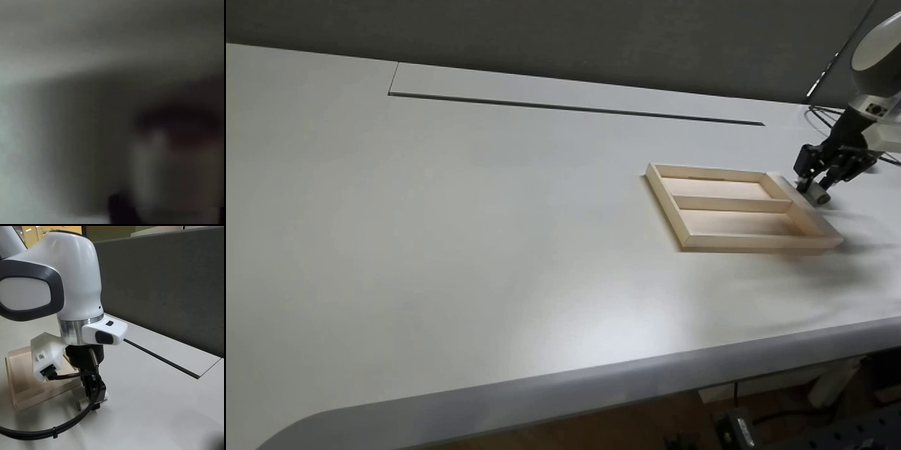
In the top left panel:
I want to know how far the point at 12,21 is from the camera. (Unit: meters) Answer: 0.148 m
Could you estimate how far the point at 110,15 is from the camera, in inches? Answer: 5.8 in
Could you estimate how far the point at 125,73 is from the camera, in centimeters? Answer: 15.3 cm
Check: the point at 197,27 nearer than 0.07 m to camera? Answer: no
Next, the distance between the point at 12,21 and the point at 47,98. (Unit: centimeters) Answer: 2.3 cm
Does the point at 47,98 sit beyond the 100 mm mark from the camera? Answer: yes
